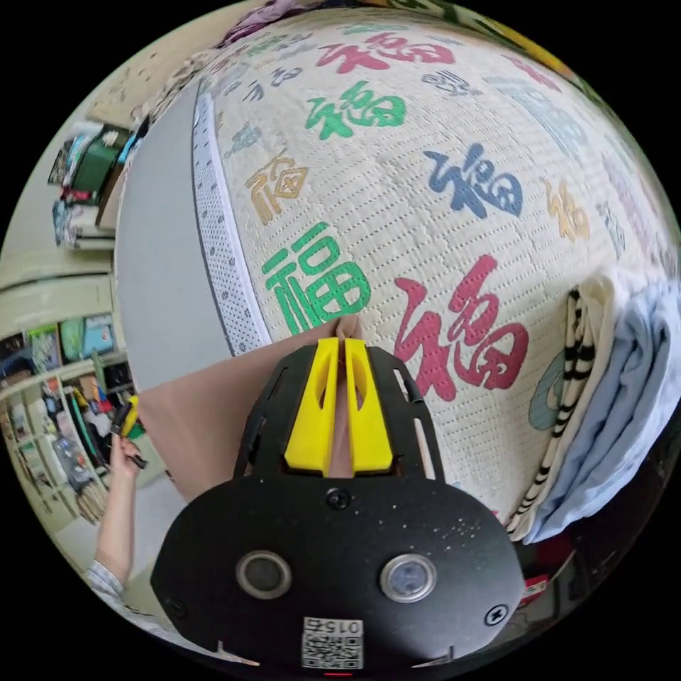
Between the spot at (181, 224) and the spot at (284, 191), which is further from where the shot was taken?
Out of the spot at (284, 191) and the spot at (181, 224), the one further from the camera is the spot at (181, 224).
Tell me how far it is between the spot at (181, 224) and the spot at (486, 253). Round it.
Straight-line distance, the spot at (181, 224) to the spot at (486, 253): 0.37 m.
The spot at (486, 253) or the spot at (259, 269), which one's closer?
Weighing the spot at (259, 269) against the spot at (486, 253) for camera distance, the nearer is the spot at (486, 253).
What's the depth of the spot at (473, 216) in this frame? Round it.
Along the camera's viewing axis, the spot at (473, 216) is 0.12 m out.
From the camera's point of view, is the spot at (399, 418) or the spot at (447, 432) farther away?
When the spot at (447, 432) and the spot at (399, 418) are compared by camera distance, the farther is the spot at (447, 432).
